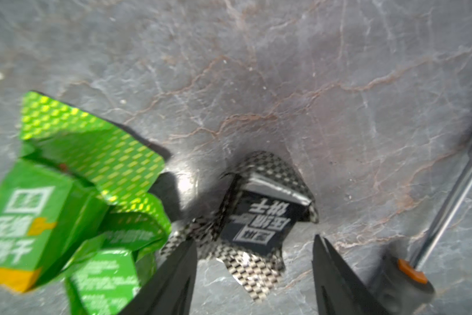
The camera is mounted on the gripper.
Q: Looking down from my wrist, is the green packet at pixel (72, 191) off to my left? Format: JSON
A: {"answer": true}
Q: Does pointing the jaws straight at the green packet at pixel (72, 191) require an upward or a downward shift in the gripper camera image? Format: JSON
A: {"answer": "up"}
